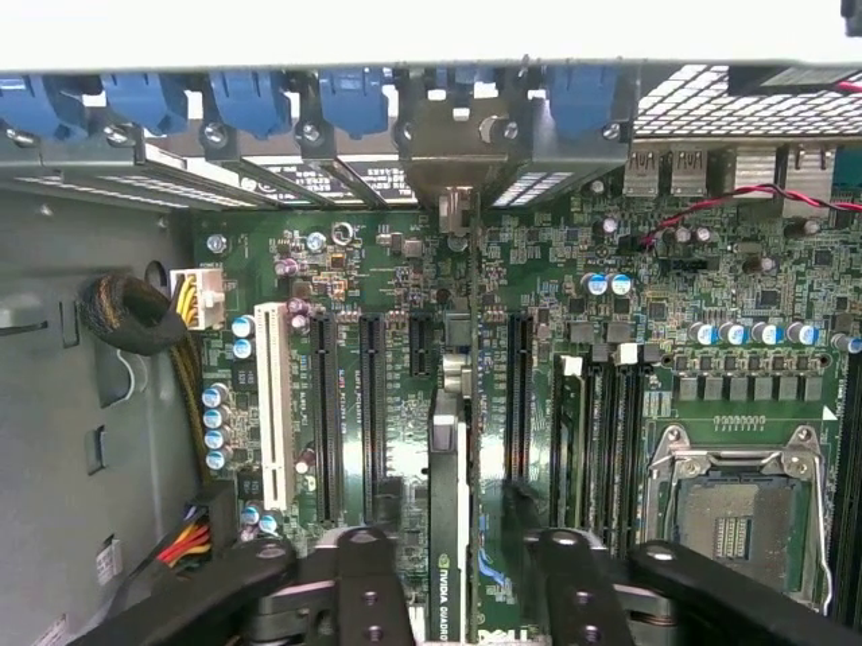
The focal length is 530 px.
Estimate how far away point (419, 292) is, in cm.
22.2
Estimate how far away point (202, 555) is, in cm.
21.1
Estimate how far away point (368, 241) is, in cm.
22.0
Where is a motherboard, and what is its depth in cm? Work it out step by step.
Position in the image: (402, 369)
Edge pixels: (207, 435), (844, 397)
Span in pixels = √((844 - 207)² + (435 - 397)²) = 638 px
True span ≈ 27.1 cm
Distance from the camera = focal length × true span / span in pixels = 530 × 27.1 / 638 = 22.5 cm
